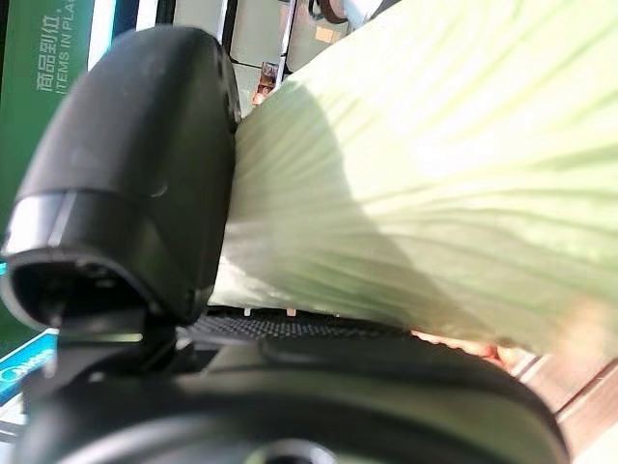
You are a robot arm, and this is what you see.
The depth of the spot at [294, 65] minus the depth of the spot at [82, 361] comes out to 2.09m.
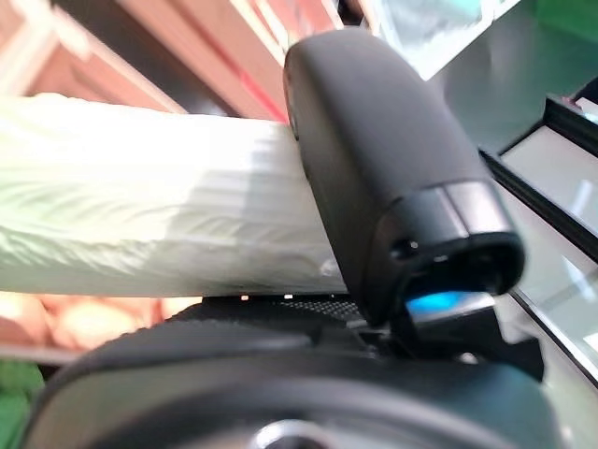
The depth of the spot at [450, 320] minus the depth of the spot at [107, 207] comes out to -0.04m.
